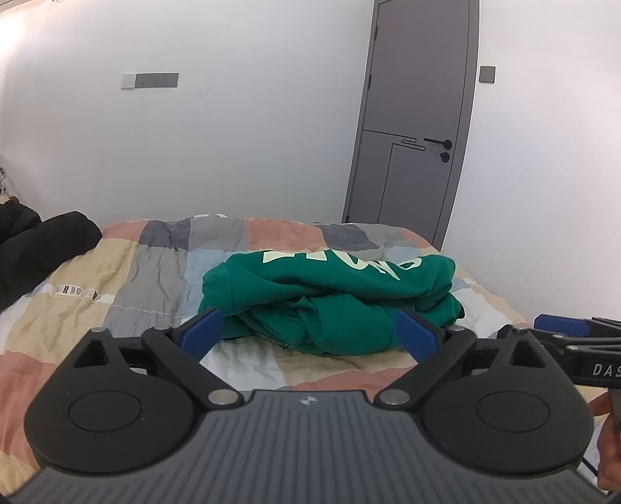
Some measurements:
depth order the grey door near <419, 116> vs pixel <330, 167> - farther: Pixel <330, 167>
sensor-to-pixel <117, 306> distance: 0.52 m
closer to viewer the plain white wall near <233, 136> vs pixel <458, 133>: Pixel <458, 133>
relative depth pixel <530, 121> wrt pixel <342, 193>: -1.40 m
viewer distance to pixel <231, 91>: 1.65 m
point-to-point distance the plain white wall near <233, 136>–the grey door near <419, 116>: 1.21 m
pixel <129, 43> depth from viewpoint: 1.18 m
